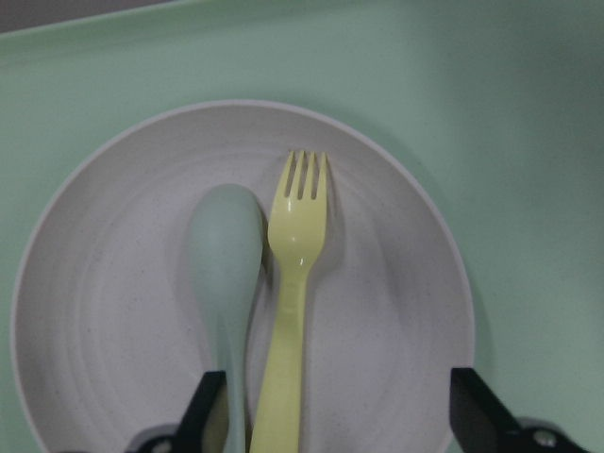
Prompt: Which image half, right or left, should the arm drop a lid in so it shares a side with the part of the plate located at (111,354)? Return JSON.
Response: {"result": "left"}

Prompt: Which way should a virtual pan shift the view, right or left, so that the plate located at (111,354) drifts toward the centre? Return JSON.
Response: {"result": "left"}

